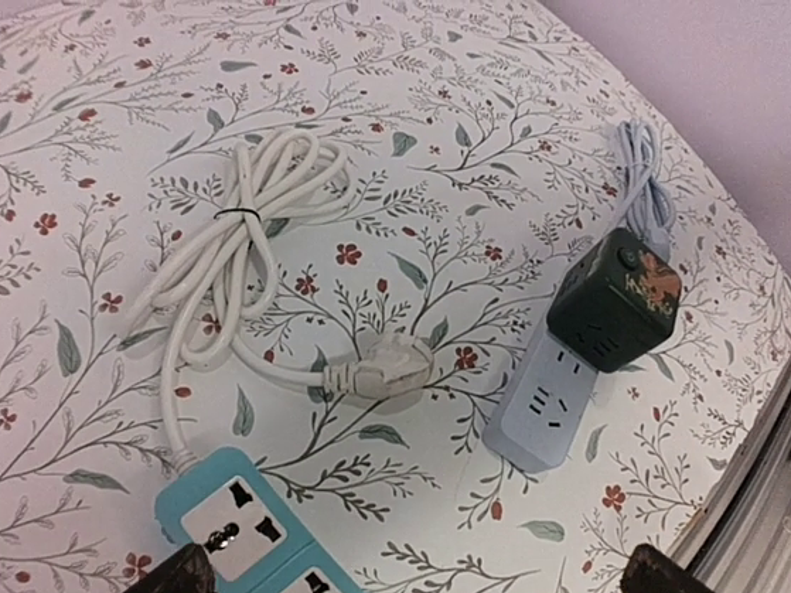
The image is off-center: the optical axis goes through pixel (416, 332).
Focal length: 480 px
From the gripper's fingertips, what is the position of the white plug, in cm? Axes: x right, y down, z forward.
[-1.6, -3.3, 14.1]
